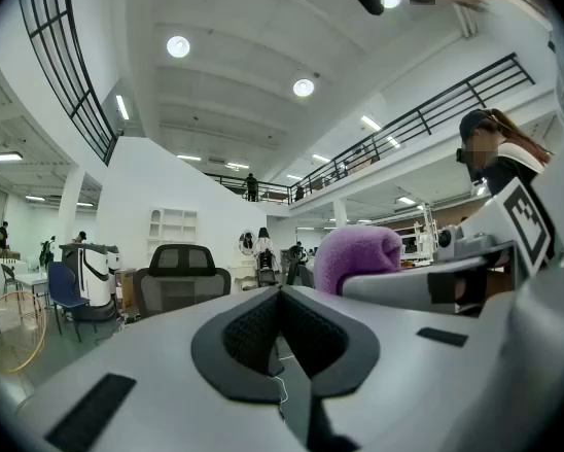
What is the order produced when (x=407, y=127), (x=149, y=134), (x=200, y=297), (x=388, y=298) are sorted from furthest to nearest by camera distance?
1. (x=149, y=134)
2. (x=407, y=127)
3. (x=200, y=297)
4. (x=388, y=298)

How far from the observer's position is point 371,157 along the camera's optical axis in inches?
130.94

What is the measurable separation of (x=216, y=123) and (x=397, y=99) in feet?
20.762

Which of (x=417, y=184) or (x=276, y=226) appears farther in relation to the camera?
(x=276, y=226)

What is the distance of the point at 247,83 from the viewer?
3.660m

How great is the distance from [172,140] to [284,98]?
17.030ft

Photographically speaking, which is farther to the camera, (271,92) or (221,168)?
(221,168)

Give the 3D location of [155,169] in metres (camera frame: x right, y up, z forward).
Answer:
(-2.695, 1.166, 2.614)

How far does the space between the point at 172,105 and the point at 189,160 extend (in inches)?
116.66

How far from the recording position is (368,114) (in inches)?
163.54

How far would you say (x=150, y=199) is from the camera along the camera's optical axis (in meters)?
2.476

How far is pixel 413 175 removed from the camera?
8.403 ft

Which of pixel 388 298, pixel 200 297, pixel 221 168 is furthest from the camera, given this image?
pixel 221 168

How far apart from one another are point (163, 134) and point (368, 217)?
9.635m

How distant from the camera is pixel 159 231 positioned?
96.60 inches

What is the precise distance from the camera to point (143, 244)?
7.486ft

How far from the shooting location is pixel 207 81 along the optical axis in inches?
131.63

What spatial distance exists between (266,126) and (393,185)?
5.026m

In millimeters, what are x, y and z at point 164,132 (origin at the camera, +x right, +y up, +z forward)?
(-4994, 3876, 4874)

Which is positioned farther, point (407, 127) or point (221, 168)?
point (221, 168)

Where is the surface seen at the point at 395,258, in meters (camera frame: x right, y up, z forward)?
(0.077, -0.023, 0.091)

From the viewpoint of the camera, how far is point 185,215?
279.8 centimetres

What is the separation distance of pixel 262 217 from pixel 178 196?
199.2 cm
